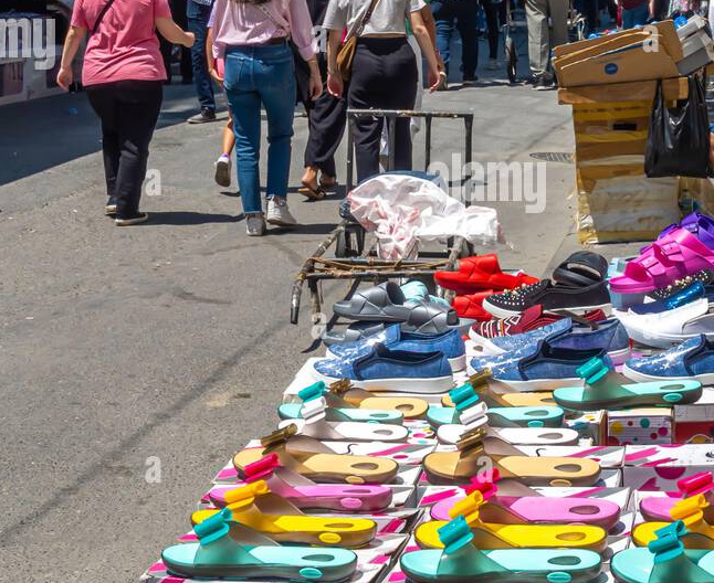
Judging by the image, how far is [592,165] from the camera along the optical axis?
9.13 m

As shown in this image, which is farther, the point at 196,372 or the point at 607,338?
the point at 196,372

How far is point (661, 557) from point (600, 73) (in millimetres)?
6170

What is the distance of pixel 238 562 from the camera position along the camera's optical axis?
10.3ft

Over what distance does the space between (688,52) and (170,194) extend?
3.79 meters

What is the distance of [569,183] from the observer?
37.7 ft

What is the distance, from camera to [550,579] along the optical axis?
9.87 ft

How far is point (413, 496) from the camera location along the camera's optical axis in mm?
3557

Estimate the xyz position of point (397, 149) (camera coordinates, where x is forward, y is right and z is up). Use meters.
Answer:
(9.50, 0.23, 0.82)

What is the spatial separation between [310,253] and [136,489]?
12.2 feet

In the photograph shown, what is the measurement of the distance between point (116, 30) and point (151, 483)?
191 inches

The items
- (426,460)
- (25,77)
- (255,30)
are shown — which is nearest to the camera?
(426,460)

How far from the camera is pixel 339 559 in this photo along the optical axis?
3.12m

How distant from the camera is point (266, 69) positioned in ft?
30.8

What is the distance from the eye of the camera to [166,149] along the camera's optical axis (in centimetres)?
1269

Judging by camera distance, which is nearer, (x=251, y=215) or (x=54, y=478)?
(x=54, y=478)

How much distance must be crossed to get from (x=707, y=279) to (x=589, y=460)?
4.84 feet

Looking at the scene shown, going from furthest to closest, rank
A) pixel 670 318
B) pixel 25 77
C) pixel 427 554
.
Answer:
pixel 25 77, pixel 670 318, pixel 427 554

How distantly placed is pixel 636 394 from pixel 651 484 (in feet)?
1.30

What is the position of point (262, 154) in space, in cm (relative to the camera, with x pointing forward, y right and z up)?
(1246, -71, 103)

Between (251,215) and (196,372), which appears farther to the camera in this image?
(251,215)

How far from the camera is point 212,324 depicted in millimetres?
7663

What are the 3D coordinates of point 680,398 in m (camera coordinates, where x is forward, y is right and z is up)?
(3.95, 0.78, -0.26)
